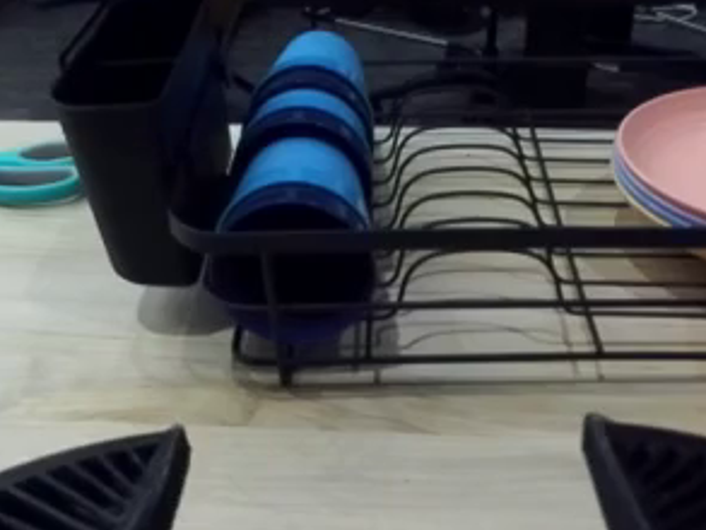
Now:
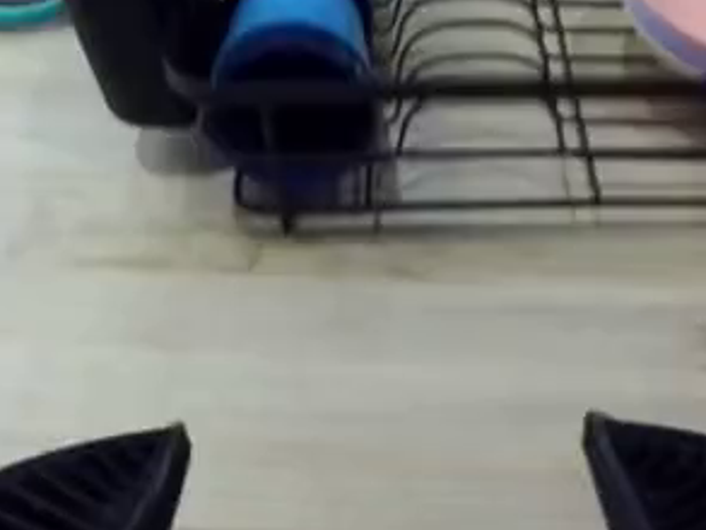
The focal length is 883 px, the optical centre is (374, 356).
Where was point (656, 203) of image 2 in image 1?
[659, 358]
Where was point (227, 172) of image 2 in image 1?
[227, 329]
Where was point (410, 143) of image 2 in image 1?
[410, 298]
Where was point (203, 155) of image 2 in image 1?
[205, 314]
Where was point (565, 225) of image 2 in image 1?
[567, 379]
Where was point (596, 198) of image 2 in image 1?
[598, 352]
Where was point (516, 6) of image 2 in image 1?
[511, 180]
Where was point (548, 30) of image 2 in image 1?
[542, 202]
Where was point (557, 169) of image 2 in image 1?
[558, 326]
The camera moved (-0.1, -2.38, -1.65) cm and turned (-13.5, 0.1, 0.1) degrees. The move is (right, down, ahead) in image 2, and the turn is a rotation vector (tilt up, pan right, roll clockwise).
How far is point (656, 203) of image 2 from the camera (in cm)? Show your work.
In image 1: (659, 358)
Lens distortion: small
Without the rotation = (659, 358) rotated by (13.5, -0.1, -0.1) degrees = (665, 146)
Parallax in y = 146 - 203 = -57 px
Pixels from centre = 146 - 356 = -210 px
Depth = (focal length · move down - pixels from centre · move ahead) / parallax = (883 · (-2.38) - (-210) · (-1.65)) / (-57) = (-2101.54 - 346.5) / (-57) = -2448.04 / (-57) = 42.9 cm
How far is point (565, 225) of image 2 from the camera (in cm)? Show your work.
In image 1: (567, 379)
Lens distortion: small
Without the rotation = (567, 379) rotated by (13.5, -0.1, -0.1) degrees = (569, 168)
Parallax in y = 168 - 225 = -57 px
Pixels from centre = 168 - 356 = -188 px
Depth = (focal length · move down - pixels from centre · move ahead) / parallax = (883 · (-2.38) - (-188) · (-1.65)) / (-57) = (-2101.54 - 310.2) / (-57) = -2411.74 / (-57) = 42.3 cm
